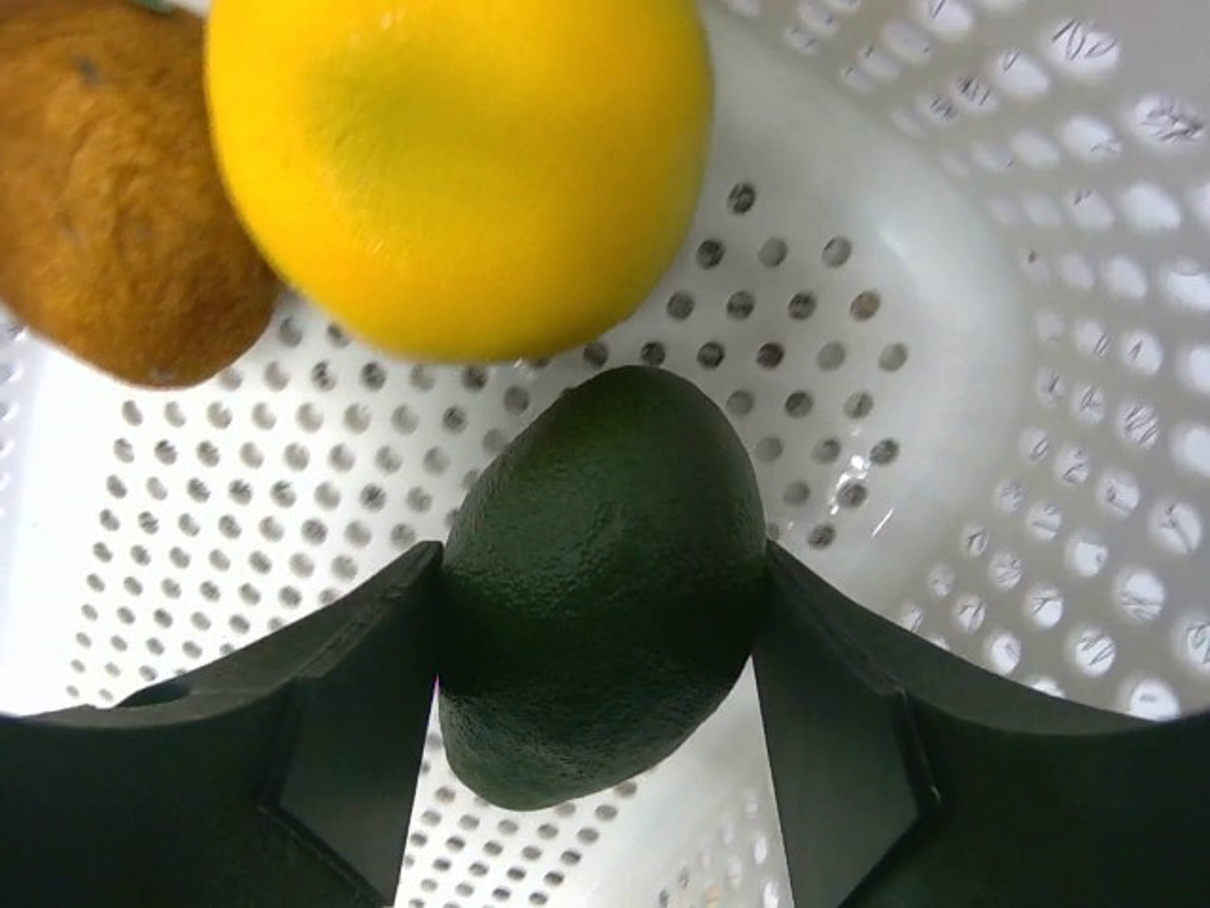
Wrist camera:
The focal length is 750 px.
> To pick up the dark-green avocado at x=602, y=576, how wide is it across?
Side to side, the width of the dark-green avocado at x=602, y=576 is about 54 mm.
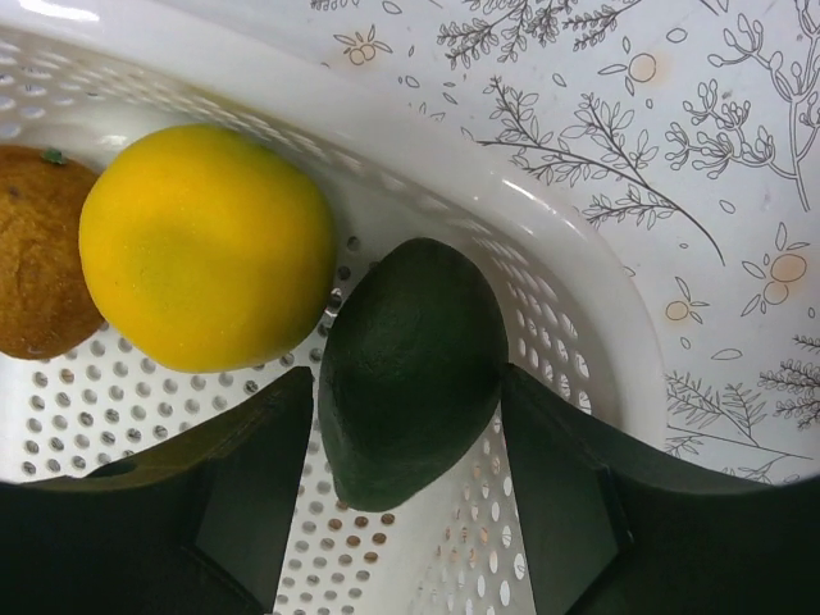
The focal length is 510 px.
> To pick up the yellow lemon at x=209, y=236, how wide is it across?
Side to side, the width of the yellow lemon at x=209, y=236 is about 70 mm.
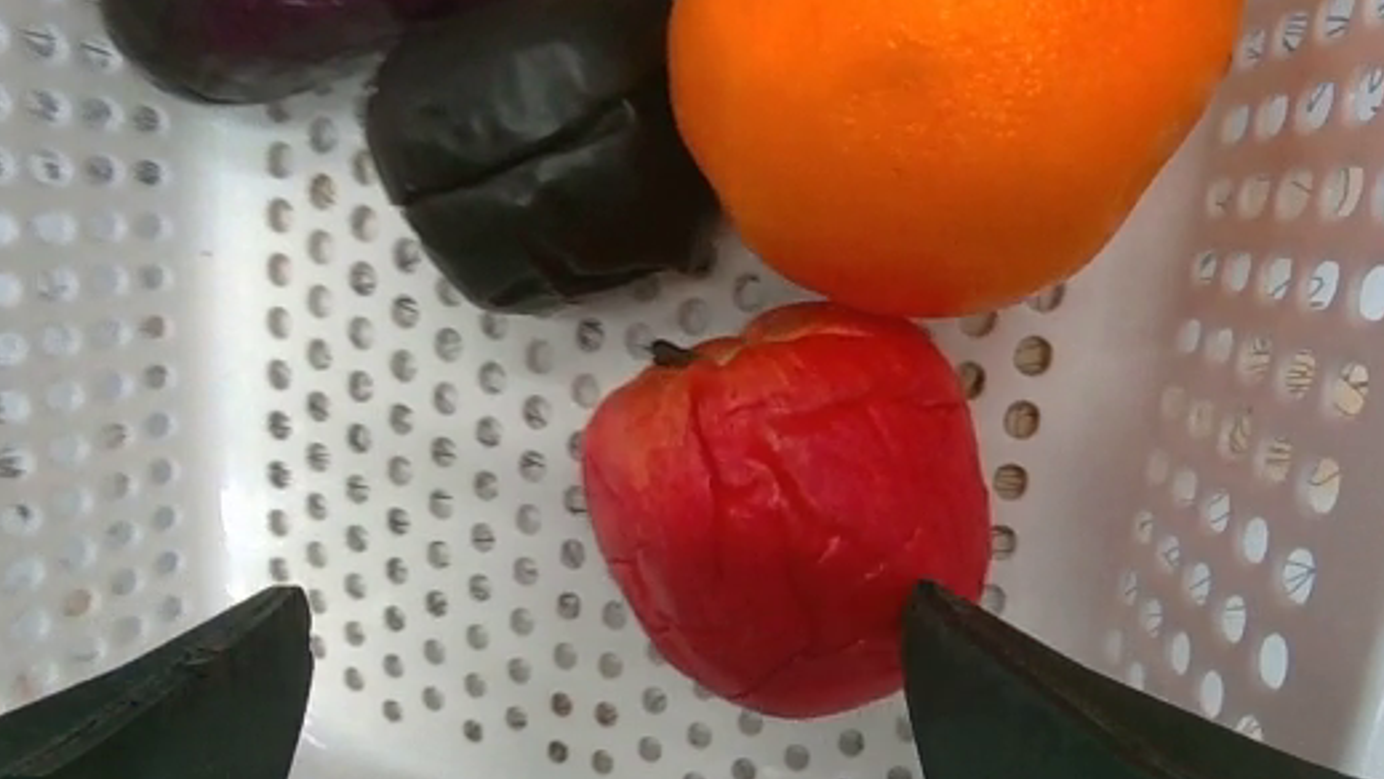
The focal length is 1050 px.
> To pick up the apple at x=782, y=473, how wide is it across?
Side to side, the width of the apple at x=782, y=473 is about 57 mm.
